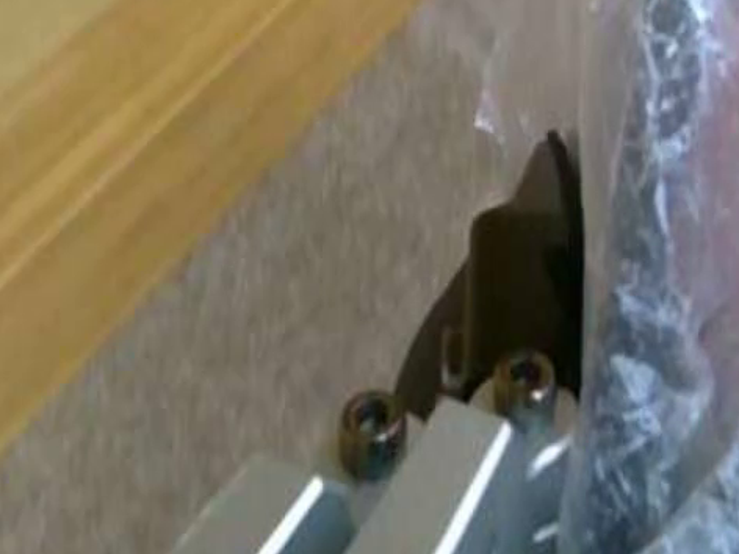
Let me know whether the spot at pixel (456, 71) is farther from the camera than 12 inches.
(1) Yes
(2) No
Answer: (1) Yes
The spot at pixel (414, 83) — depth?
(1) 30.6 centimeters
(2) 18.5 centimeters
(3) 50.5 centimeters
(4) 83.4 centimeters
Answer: (3) 50.5 centimeters
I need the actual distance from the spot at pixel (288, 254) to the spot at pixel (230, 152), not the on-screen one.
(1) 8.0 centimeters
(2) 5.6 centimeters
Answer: (2) 5.6 centimeters
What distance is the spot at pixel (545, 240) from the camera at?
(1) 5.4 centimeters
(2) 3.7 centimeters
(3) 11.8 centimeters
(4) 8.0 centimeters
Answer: (3) 11.8 centimeters
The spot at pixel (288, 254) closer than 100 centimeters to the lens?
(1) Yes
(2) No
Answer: (1) Yes
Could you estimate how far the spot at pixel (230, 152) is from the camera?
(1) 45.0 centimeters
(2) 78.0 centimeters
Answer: (1) 45.0 centimeters
